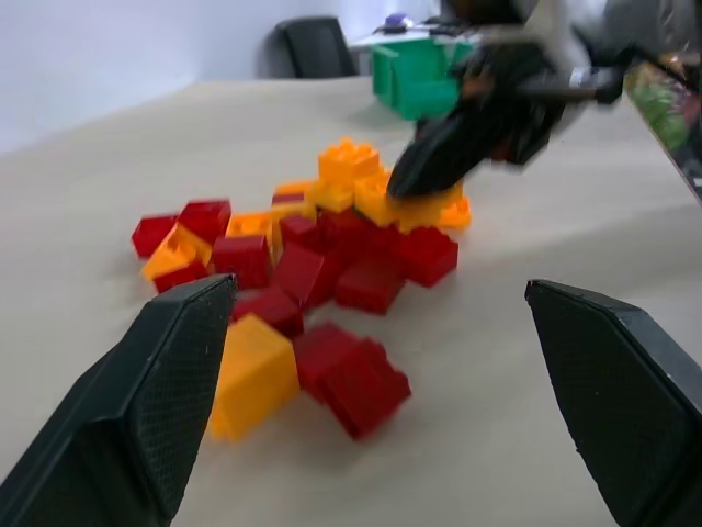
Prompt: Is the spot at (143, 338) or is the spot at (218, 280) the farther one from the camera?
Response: the spot at (218, 280)

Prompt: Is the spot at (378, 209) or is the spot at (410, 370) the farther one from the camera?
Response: the spot at (378, 209)

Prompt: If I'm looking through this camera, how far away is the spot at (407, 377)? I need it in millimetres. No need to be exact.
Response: approximately 205 millimeters

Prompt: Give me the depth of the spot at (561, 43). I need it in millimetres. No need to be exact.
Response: approximately 205 millimeters

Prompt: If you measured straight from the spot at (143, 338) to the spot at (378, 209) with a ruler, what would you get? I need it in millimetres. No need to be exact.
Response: approximately 201 millimeters

